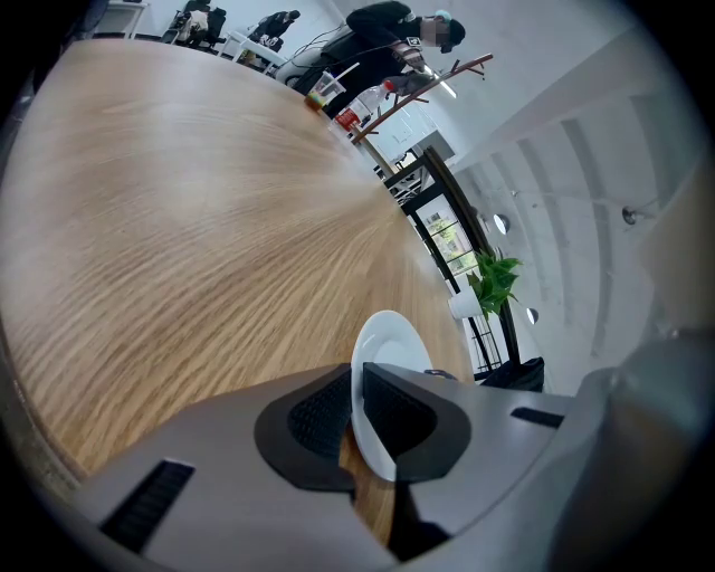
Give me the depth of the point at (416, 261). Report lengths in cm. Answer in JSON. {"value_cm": 40.6}
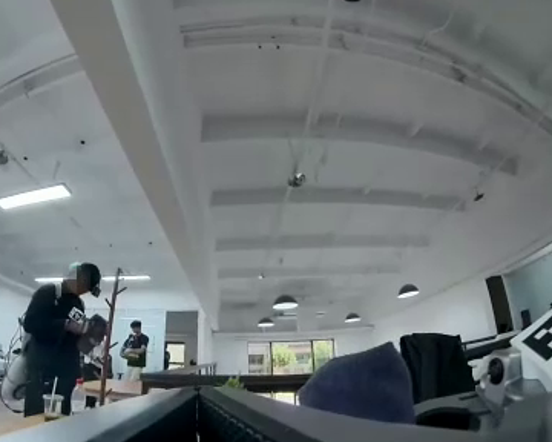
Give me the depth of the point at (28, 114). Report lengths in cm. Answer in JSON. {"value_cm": 165.0}
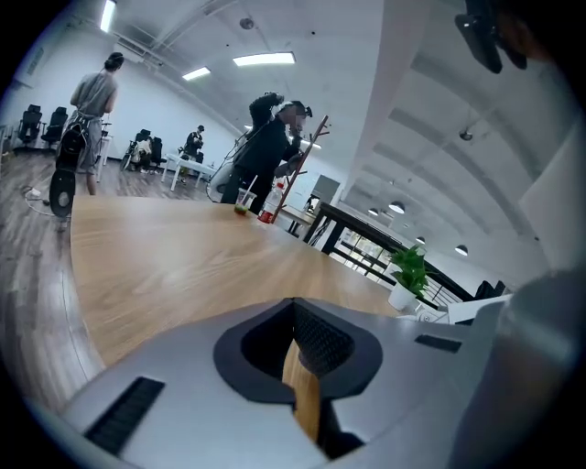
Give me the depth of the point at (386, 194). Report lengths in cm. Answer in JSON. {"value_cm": 460.0}
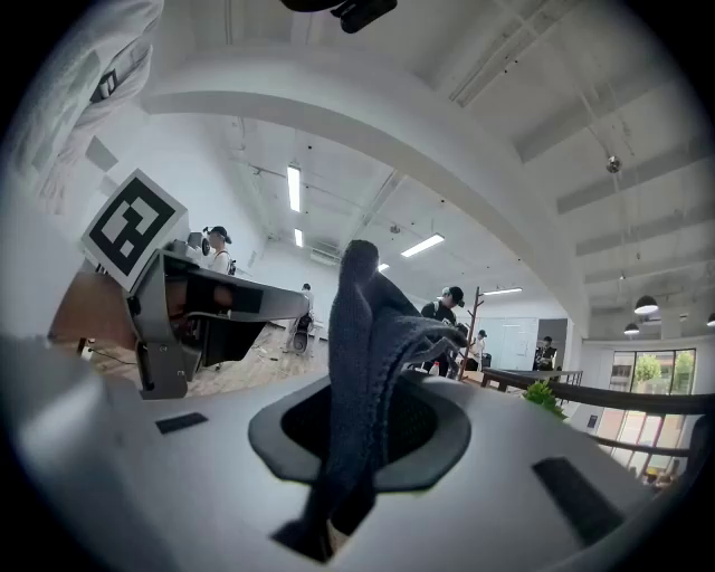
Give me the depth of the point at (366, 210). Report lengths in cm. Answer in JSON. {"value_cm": 336.6}
